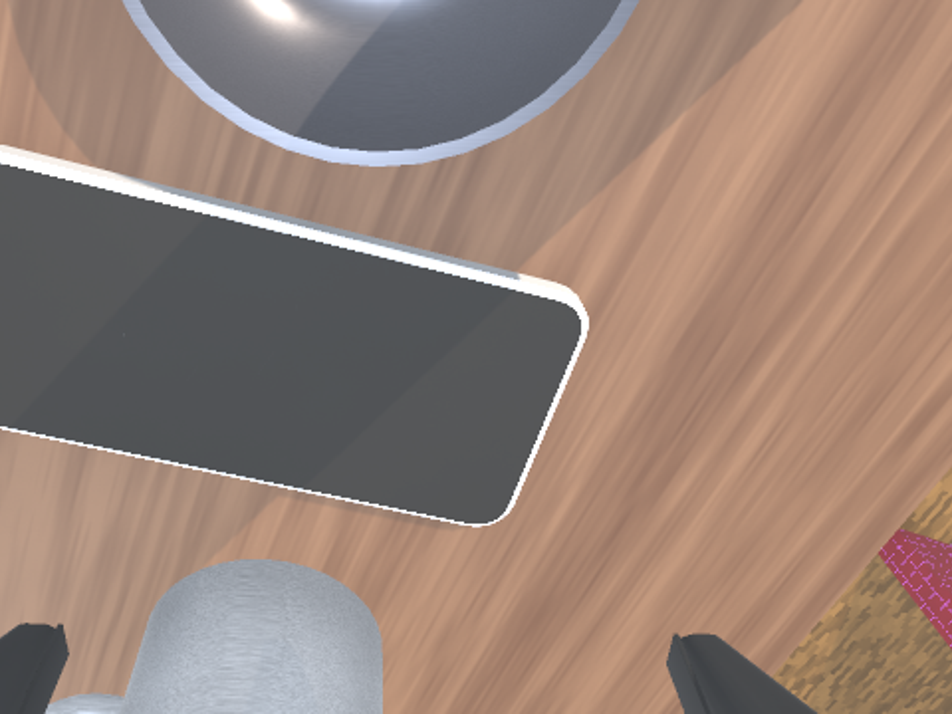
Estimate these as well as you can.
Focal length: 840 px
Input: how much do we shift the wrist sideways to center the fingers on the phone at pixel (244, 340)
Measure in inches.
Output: My estimate is 1.3in left.
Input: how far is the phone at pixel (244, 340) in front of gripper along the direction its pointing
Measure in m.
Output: About 0.099m.
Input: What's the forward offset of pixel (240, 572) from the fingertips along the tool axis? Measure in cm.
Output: Pixel (240, 572) is 10.2cm ahead.
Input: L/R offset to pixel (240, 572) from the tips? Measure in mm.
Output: Roughly 40mm left.
